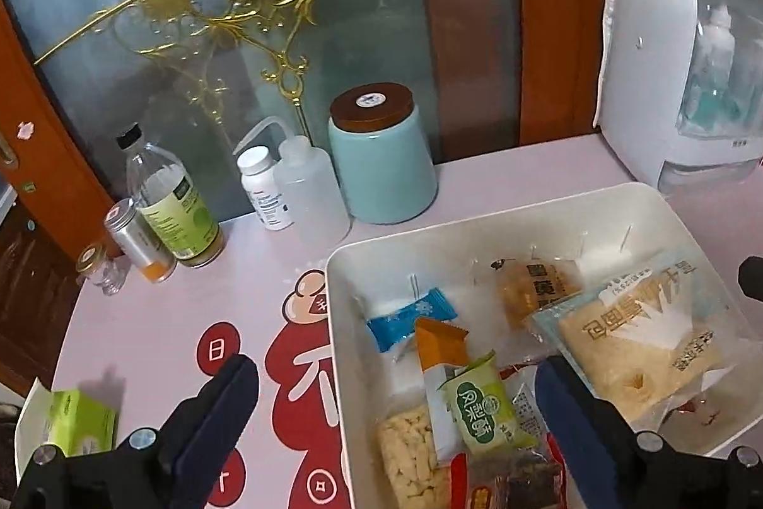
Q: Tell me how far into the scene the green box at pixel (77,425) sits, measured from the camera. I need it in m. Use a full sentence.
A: The range from the camera to the green box at pixel (77,425) is 0.26 meters.
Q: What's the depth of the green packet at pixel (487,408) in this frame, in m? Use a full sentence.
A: The estimated depth of the green packet at pixel (487,408) from the camera is 0.24 meters.
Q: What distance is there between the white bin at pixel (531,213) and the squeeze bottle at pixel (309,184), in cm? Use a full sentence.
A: Taking depth into account, the white bin at pixel (531,213) and the squeeze bottle at pixel (309,184) are 21 centimeters apart.
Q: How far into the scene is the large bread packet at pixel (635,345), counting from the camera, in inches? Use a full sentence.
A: In camera coordinates, the large bread packet at pixel (635,345) has a depth of 9 inches.
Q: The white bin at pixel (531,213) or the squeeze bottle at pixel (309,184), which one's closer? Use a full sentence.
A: When the squeeze bottle at pixel (309,184) and the white bin at pixel (531,213) are compared by distance to the camera, the closer is the white bin.
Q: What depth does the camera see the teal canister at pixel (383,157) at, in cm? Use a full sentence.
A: The distance between the lens and the teal canister at pixel (383,157) is 38 centimeters.
